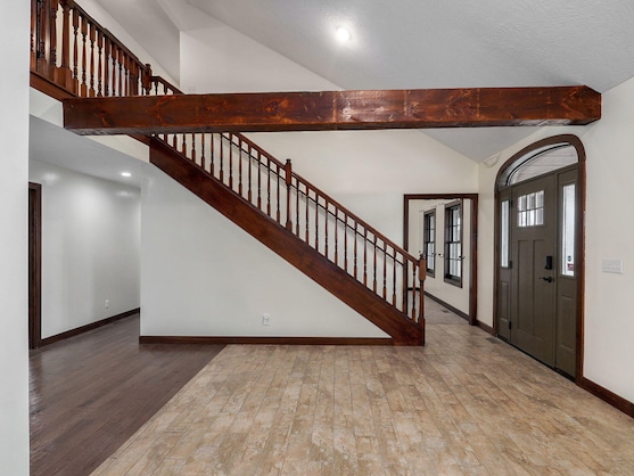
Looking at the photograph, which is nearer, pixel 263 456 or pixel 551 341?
pixel 263 456

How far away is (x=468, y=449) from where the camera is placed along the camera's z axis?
2379 mm

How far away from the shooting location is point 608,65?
275 centimetres

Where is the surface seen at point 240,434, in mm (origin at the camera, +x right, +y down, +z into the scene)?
(-524, 1352, 2555)

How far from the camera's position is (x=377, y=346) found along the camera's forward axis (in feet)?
15.3

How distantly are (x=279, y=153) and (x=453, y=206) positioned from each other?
391 cm

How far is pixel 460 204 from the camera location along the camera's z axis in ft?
23.0

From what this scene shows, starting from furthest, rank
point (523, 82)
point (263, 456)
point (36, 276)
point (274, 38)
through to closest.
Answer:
point (274, 38), point (36, 276), point (523, 82), point (263, 456)

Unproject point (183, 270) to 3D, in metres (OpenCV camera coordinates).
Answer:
(-1.75, 0.43, 4.91)

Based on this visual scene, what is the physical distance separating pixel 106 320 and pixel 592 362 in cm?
636

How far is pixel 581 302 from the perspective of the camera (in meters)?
3.41

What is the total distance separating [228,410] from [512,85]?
4.02 meters

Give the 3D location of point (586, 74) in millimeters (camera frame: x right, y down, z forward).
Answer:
(2149, -1300, 2940)

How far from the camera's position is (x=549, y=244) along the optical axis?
404 centimetres

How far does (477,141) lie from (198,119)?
3.76 metres

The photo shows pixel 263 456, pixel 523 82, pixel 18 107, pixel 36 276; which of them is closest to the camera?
pixel 18 107

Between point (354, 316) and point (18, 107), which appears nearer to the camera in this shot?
point (18, 107)

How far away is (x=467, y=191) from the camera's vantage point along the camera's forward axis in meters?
5.85

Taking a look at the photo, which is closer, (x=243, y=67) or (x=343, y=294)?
(x=343, y=294)

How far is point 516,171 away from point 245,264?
149 inches

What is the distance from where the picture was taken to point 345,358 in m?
4.23

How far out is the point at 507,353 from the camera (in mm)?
4438

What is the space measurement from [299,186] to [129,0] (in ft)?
11.2
